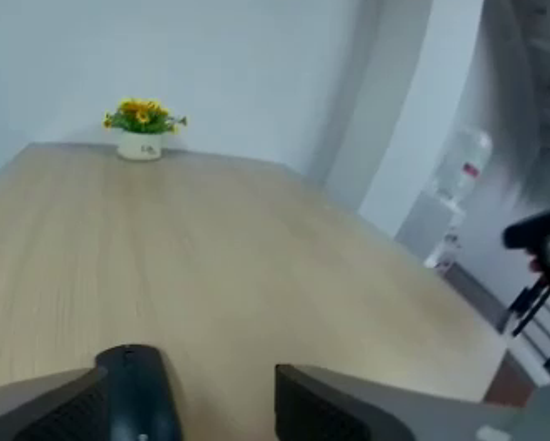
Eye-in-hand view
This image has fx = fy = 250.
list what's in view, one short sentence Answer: A light wood table, a white pot of yellow flowers, a black mouse-like object, dark gripper fingers, a clear water bottle and a black object at the right edge.
Estimate how far the spot at [0, 288] lies from the spot at [348, 237] in the physical scene. Answer: Around 64.4 centimetres.
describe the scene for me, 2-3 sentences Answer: The camera looks across a light wood tabletop toward a pale wall, with a small pot of yellow flowers at the far end. Dark gripper fingers show along the bottom edge, with a rounded black object that looks like a computer mouse beside the left one. Off to the right, past the table, there's a clear water bottle and a blurry black object at the frame edge.
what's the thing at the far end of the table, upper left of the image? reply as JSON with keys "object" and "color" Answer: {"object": "potted flowers", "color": "yellow flowers with green leaves in a white pot"}
